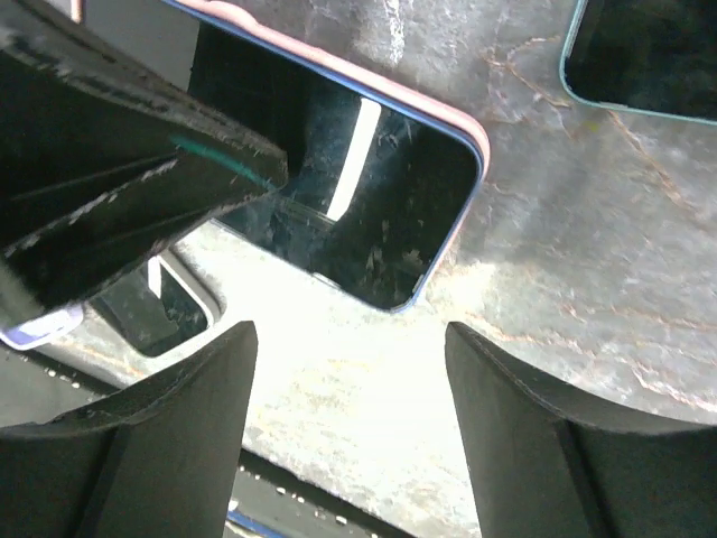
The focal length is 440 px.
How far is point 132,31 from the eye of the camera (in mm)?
146

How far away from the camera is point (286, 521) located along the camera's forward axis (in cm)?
30.8

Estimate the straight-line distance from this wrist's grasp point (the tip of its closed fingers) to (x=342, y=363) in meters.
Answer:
0.070

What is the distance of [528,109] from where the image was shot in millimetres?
134

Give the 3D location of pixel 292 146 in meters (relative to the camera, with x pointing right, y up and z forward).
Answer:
(-0.021, 0.042, 0.147)

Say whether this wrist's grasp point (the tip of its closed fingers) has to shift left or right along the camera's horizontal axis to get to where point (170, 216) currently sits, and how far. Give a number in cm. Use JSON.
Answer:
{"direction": "left", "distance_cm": 5.1}

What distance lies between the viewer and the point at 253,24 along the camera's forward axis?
138 mm

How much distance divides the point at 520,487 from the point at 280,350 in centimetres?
15.6

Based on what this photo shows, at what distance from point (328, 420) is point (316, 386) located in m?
0.025

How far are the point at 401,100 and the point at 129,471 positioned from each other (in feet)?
0.382

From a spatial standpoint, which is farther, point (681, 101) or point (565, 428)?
point (681, 101)

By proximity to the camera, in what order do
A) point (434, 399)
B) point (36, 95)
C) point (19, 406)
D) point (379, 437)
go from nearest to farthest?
point (36, 95)
point (434, 399)
point (379, 437)
point (19, 406)

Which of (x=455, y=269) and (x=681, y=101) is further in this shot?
(x=455, y=269)

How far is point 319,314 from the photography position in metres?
0.202

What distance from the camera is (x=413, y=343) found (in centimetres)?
19.5

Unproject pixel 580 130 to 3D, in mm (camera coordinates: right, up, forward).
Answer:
(69, 43, 133)

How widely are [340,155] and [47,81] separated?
8.1 cm

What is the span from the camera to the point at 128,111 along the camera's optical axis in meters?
0.096

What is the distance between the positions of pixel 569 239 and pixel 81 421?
0.484 ft

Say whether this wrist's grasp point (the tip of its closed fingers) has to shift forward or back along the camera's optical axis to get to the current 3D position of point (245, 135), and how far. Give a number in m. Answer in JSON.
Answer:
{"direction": "back", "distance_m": 0.022}

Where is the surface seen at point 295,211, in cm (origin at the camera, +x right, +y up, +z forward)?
(-2.2, 2.1, 16.0)

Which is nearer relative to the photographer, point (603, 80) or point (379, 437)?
point (603, 80)

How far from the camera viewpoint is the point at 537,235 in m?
0.154

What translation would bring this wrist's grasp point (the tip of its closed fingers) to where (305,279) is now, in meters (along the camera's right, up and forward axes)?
(-0.021, 0.017, 0.045)

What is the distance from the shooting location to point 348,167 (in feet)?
0.474

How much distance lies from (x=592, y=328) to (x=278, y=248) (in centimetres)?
12.4

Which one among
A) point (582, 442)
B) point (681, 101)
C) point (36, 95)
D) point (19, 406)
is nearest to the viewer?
point (582, 442)
